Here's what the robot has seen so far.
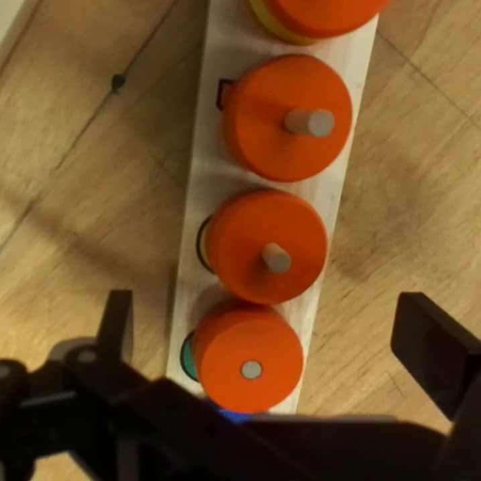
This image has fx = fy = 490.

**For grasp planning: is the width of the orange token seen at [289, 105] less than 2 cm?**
No.

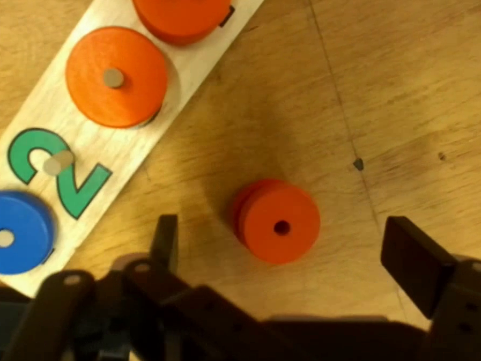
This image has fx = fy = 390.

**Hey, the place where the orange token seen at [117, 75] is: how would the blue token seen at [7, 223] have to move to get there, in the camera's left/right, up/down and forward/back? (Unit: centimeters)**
5.2 cm to the right, 5.5 cm up, 2.5 cm back.

